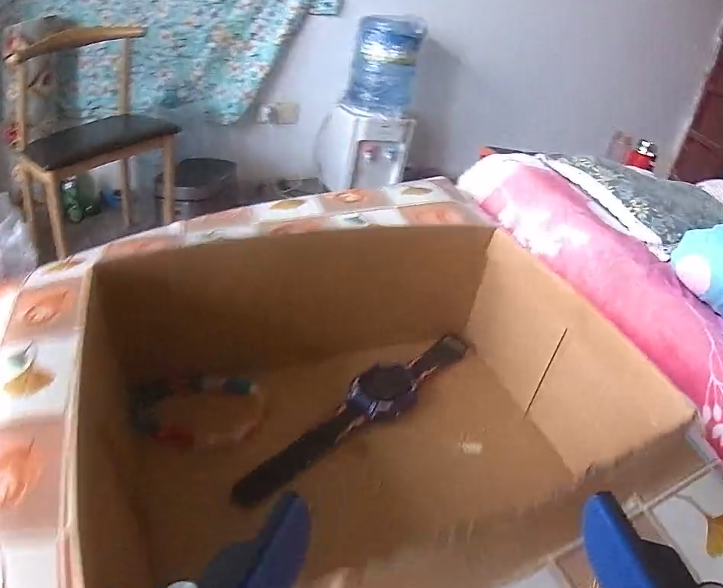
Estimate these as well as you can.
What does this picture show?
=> An open cardboard box holding a watch and a beaded bracelet sits on a patterned cloth in a room with a chair, a water dispenser and pink bedding.
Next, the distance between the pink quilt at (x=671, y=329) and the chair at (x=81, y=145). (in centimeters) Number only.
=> 128
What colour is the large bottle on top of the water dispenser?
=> The bottle is blue.
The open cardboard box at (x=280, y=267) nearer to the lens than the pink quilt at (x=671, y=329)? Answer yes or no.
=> yes
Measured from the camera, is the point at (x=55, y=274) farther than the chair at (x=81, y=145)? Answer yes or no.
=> no
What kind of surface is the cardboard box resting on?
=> It is resting on a surface covered with a checked, leaf-patterned cloth.
